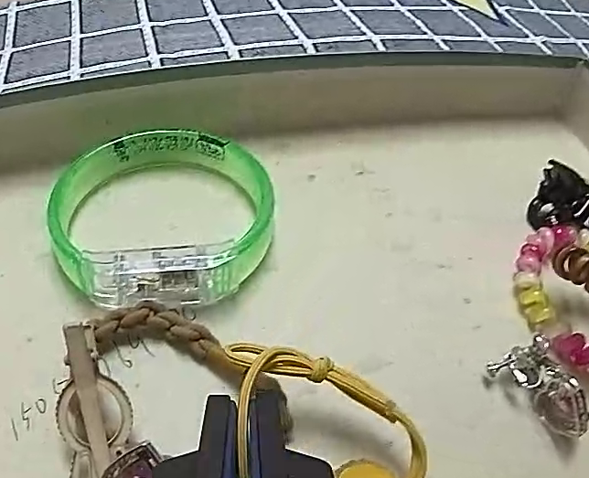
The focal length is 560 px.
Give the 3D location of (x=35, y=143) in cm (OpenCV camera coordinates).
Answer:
(-9.6, -3.7, 19.3)

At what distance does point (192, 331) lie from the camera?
0.15m

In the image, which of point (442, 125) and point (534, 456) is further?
point (442, 125)

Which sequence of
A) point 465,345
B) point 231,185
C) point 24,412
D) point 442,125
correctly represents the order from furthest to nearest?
point 442,125 → point 231,185 → point 465,345 → point 24,412

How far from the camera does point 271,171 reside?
8.23 inches

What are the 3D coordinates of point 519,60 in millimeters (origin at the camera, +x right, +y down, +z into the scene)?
(103, -81, 235)

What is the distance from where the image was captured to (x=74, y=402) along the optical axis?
132 millimetres

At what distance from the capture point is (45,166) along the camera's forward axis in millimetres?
199

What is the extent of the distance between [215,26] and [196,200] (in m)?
0.14

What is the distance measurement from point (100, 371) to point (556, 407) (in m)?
0.13

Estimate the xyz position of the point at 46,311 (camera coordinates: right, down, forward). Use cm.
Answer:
(-7.6, 2.2, 16.1)

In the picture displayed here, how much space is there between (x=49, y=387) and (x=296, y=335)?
73 mm

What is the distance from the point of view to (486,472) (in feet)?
0.46

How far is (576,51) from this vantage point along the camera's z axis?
0.33m

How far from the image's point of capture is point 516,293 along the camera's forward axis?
183 millimetres

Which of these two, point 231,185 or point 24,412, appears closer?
point 24,412

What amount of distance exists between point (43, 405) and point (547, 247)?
173 mm

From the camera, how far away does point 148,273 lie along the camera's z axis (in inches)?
6.14

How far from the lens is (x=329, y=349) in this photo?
0.530 ft

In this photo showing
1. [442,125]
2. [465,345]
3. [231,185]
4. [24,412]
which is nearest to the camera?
[24,412]

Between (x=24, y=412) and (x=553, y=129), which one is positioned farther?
(x=553, y=129)

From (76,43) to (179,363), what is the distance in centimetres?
20.5

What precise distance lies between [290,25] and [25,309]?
213mm
